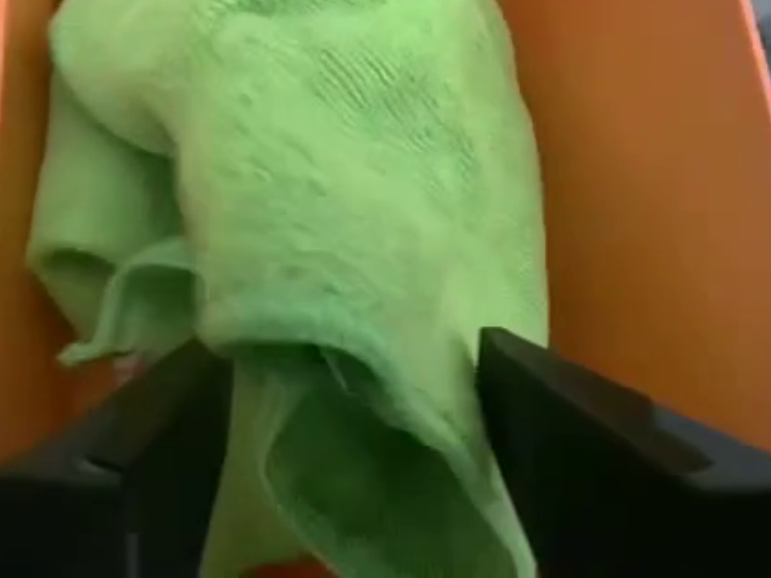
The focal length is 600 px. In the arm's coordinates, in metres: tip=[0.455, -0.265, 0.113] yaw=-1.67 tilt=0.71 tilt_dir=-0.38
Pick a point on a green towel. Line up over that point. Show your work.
Green towel: pixel (290, 193)
Going straight down, the gripper lands at: (358, 350)
Error right in the picture ≈ -0.015 m
Error up in the picture ≈ 0.027 m
Picture right, in the arm's axes = (cos(yaw), sin(yaw)) = (cos(-1.67), sin(-1.67)) = (-0.099, -0.995)
Picture up, in the arm's axes = (-sin(yaw), cos(yaw)) = (0.995, -0.099)
Move = error right × picture right + error up × picture up = -0.015 × (-0.099, -0.995) + 0.027 × (0.995, -0.099) = (0.028, 0.012) m
Goal = tip + move = (0.455, -0.265) + (0.028, 0.012) = (0.483, -0.253) m
Distance to move = √(0.028² + 0.012²) = 0.030 m
Lined up to begin with (within 0.02 m)? 0.030 ≥ 0.02, so no
